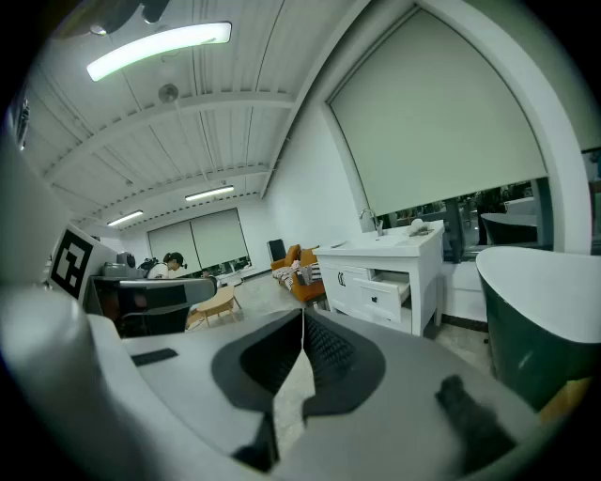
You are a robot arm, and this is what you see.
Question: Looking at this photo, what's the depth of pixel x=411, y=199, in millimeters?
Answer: 1026 millimeters from the camera.

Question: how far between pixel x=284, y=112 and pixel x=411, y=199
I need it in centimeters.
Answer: Best guess: 220.1 centimeters.

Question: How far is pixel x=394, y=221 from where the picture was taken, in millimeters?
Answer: It's about 1342 millimeters away.

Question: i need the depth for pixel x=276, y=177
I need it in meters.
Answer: Close to 3.385 meters.

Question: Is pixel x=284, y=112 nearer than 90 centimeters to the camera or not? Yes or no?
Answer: No.

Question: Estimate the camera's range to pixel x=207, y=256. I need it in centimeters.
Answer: Maybe 413.8 centimeters.

